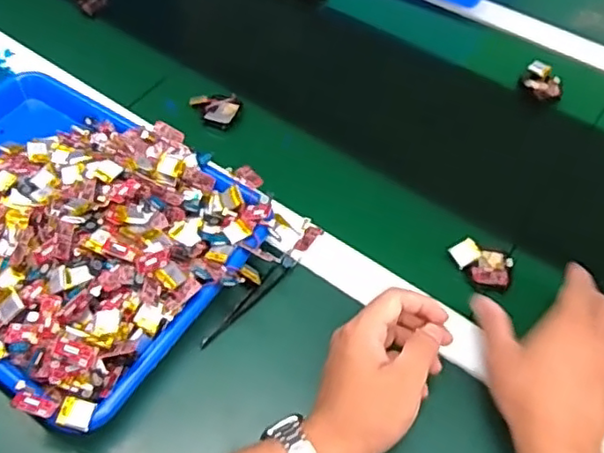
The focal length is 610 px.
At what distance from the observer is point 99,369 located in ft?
1.40

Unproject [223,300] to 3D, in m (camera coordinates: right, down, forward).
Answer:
(-0.065, 0.061, 0.504)

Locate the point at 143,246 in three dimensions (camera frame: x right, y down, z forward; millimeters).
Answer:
(-123, 15, 466)

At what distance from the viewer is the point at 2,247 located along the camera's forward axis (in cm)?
47.8

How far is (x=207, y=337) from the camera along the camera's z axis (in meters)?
0.48

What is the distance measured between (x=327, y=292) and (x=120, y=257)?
0.588ft

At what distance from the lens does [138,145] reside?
552 mm

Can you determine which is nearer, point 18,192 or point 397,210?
point 18,192

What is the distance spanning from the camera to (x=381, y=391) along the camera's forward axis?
1.328 feet

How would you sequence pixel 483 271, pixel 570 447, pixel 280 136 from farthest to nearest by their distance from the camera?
pixel 280 136, pixel 483 271, pixel 570 447

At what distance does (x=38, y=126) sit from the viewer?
0.62 m

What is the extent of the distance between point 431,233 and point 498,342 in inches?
7.48

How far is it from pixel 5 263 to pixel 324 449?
0.28m

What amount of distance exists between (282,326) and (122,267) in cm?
14.0

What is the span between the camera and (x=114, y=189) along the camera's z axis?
503 millimetres

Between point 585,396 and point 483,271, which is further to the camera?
point 483,271

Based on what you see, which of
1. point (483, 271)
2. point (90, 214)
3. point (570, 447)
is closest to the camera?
point (570, 447)

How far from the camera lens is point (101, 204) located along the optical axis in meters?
0.49

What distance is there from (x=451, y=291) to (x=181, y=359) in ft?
0.94

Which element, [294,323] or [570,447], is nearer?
[570,447]

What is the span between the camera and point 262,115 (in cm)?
63.4

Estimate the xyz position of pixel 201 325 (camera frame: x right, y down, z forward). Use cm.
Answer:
(-8.1, 8.0, 48.9)

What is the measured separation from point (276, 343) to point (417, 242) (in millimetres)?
203
